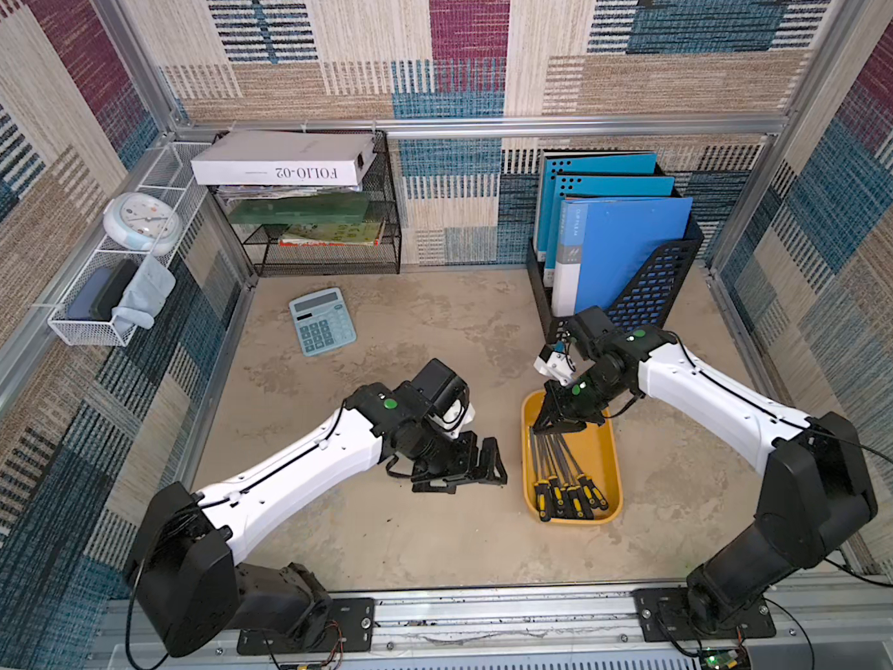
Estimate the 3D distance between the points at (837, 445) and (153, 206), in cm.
95.3
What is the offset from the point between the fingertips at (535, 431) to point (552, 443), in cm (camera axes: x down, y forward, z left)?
5.0, 11.2, -4.8
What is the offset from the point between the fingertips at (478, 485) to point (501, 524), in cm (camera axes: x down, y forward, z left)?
9.5, 8.3, -4.1
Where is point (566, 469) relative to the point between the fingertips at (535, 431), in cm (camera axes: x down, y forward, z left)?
8.9, 8.1, -6.9
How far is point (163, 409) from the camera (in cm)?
91.8
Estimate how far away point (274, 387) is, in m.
1.025
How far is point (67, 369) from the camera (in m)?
0.706
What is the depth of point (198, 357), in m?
1.054
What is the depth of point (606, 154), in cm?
103.3
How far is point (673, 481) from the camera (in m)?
0.890
